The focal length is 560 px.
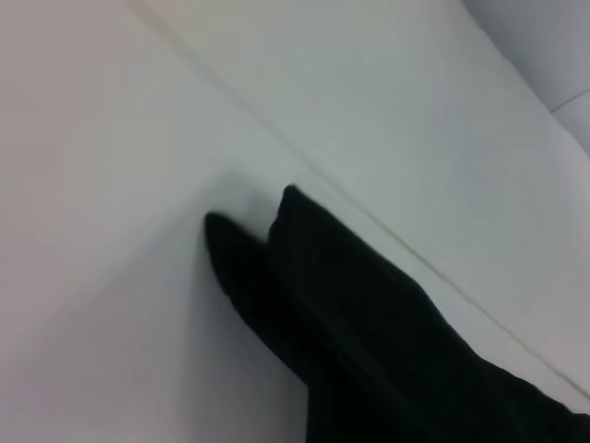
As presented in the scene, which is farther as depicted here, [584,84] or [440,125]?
[584,84]

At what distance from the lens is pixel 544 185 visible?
687 millimetres

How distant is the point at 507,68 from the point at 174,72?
0.647 m

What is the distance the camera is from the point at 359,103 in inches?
16.73

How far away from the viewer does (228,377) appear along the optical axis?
23.4 cm

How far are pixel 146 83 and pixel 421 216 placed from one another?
230mm

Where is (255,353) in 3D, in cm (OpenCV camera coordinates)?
(-1.5, 5.7, 25.0)

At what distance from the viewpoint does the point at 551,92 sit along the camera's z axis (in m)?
0.920

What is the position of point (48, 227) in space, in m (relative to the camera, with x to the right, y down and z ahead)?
(-0.088, 0.001, 0.209)

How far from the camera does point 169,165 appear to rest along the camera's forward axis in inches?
10.27

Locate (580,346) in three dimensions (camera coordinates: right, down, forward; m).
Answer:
(0.276, 0.115, 0.537)

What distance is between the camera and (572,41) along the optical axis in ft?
2.821

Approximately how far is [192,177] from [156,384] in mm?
100

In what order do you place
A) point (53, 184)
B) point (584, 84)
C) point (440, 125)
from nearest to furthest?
point (53, 184) → point (440, 125) → point (584, 84)

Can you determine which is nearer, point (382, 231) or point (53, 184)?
point (53, 184)

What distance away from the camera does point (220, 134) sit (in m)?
0.295

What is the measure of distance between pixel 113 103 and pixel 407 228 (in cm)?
22.1

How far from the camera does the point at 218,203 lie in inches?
10.76

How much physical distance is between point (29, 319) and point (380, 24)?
1.423ft

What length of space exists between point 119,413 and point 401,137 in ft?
1.072

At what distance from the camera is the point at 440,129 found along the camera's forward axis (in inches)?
20.46

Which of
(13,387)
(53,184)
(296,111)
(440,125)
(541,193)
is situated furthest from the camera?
(541,193)

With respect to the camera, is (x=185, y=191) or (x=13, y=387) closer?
(x=13, y=387)
